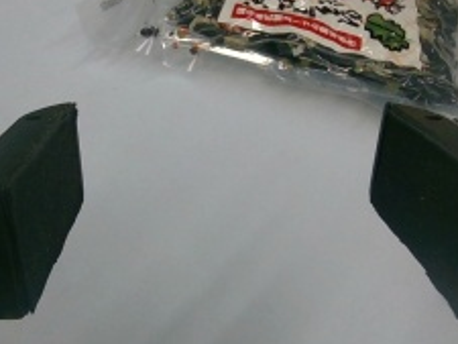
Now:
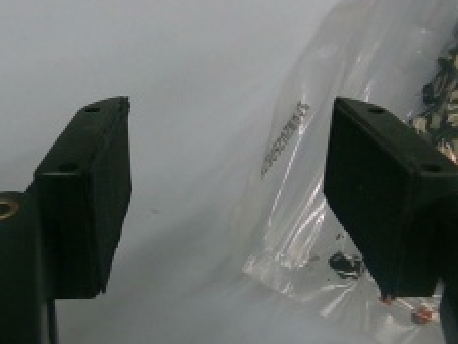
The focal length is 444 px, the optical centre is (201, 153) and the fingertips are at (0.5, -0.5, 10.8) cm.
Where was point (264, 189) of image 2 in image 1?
[106, 15]
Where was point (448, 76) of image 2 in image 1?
out of view
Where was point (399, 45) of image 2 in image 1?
out of view
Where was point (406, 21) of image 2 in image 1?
out of view
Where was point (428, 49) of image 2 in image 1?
out of view
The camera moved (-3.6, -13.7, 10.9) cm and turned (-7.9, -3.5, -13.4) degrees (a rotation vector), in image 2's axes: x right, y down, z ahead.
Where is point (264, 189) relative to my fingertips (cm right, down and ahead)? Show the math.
In image 1: (106, 15)
Lens distortion: small
With the camera's turn undone = (106, 15) rotated by (7.9, 3.5, 13.4) degrees = (173, -70)
Shift in y = -70 − 189 = -259 px
Pixels from centre = -70 − 153 = -223 px
Depth = (focal length × move down − pixels from centre × move ahead) ÷ shift = (444 × (-13.7) − (-223) × 10.9) ÷ (-259) = (-6082.8 − (-2430.7)) ÷ (-259) = -3652.1 ÷ (-259) = 14.1 cm
Right of the camera = (x − centre x) × depth ÷ focal length = (264 − 201) × 14.1 ÷ 444 = 2.0 cm
Down from the camera = (y − centre y) × depth ÷ focal length = (189 − 153) × 14.1 ÷ 444 = 1.1 cm
Offset = (right, down, depth) − fingertips = (2.0, 1.1, 14.1) − (0.5, -0.5, 10.8) = (1.5, 1.6, 3.3) cm
Between the fingers? no
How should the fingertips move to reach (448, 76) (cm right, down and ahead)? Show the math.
In image 1: out of view, so can't triangulate
Estimated depth ≈ 16.9 cm
Right of the camera = (x − centre x) × depth ÷ focal length = (448 − 201) × 16.9 ÷ 444 = 9.4 cm
Down from the camera = (y − centre y) × depth ÷ focal length = (76 − 153) × 16.9 ÷ 444 = -2.9 cm
Offset = (right, down, depth) − fingertips = (9.4, -2.9, 16.9) − (0.5, -0.5, 10.8) = (8.9, -2.4, 6.1) cm
Between the fingers? no
